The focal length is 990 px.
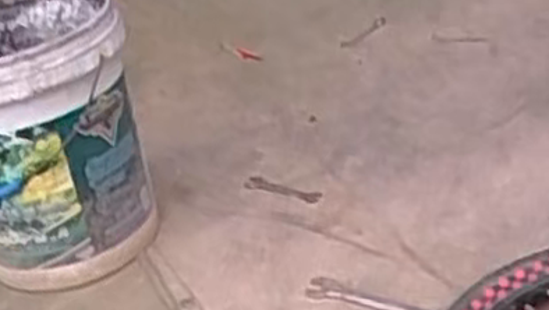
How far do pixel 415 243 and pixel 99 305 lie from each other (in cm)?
45.6

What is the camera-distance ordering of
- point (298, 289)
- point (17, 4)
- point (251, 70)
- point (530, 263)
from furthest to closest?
point (251, 70)
point (17, 4)
point (298, 289)
point (530, 263)

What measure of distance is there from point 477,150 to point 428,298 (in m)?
0.352

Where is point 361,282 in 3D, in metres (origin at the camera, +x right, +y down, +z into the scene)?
(0.119, 0.173, 1.352)

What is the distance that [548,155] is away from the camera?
149.8cm

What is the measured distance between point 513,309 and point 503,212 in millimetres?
267

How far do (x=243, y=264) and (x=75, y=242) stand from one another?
0.246 m

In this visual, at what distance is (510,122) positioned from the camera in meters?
1.614

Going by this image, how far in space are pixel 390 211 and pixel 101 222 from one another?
42.7 centimetres

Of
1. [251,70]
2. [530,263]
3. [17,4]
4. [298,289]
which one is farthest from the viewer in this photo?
[251,70]

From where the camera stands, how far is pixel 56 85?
130.2cm

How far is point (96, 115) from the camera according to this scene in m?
1.372

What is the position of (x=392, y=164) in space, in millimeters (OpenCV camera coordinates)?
(190, 15, 1598)

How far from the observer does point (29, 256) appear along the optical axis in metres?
1.439

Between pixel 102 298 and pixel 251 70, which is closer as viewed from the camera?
pixel 102 298

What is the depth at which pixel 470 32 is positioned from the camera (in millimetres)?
1953

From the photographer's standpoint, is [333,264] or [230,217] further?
[230,217]

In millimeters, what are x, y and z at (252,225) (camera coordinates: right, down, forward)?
(-33, 108, 1525)

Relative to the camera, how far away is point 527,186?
143.2 cm

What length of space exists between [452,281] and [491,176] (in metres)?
0.235

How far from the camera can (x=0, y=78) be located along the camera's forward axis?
127.8 cm

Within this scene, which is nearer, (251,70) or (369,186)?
(369,186)

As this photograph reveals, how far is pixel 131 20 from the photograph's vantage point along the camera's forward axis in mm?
2497
